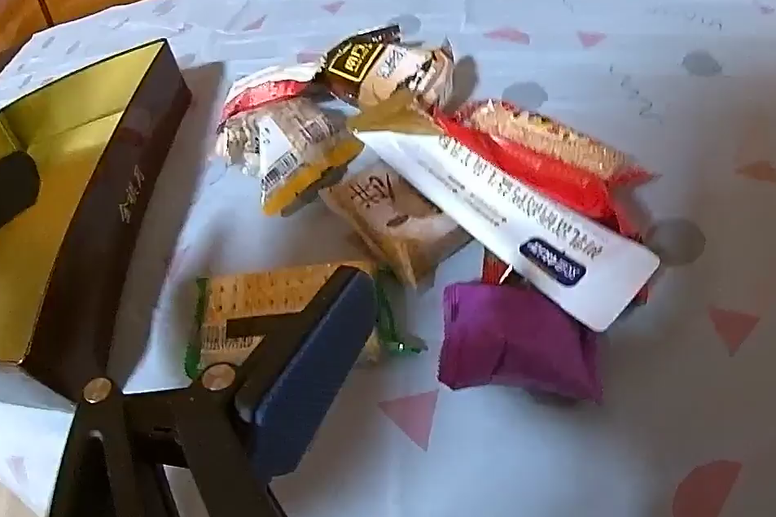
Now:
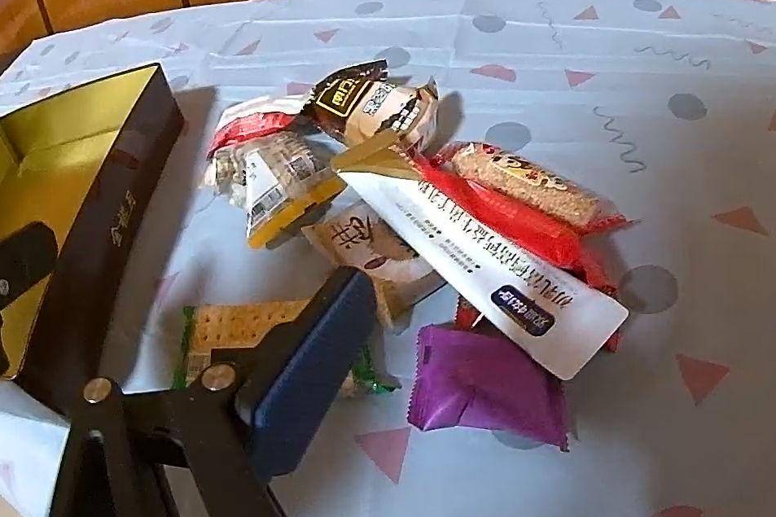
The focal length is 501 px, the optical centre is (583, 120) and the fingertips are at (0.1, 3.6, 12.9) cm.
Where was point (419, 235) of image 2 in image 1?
[442, 190]
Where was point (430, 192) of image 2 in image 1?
[452, 147]
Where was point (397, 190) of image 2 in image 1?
[418, 147]
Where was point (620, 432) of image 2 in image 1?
[653, 386]
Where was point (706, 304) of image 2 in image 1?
[733, 255]
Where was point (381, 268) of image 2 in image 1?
[403, 226]
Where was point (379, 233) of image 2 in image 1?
[400, 191]
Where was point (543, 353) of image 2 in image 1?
[575, 304]
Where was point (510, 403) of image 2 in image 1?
[543, 357]
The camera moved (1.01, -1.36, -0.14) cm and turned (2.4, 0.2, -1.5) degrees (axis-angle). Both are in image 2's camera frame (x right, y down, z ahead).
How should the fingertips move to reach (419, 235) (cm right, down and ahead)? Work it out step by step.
Same point in image 1: (442, 190)
Lens distortion: too large to triangulate
Depth ~ 22.0 cm
Right of the camera ~ -7.6 cm
Down from the camera ~ 5.3 cm
Offset = (right, down, depth) - fingertips = (-7.6, 5.3, 22.0) - (0.1, 3.6, 12.9) = (-7.7, 1.7, 9.1) cm
Between the fingers? no
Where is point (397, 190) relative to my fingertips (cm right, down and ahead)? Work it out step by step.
Same point in image 1: (418, 147)
Lens distortion: too large to triangulate
Depth ~ 23.4 cm
Right of the camera ~ -9.2 cm
Down from the camera ~ 3.5 cm
Offset = (right, down, depth) - fingertips = (-9.2, 3.5, 23.4) - (0.1, 3.6, 12.9) = (-9.3, -0.1, 10.5) cm
Between the fingers? no
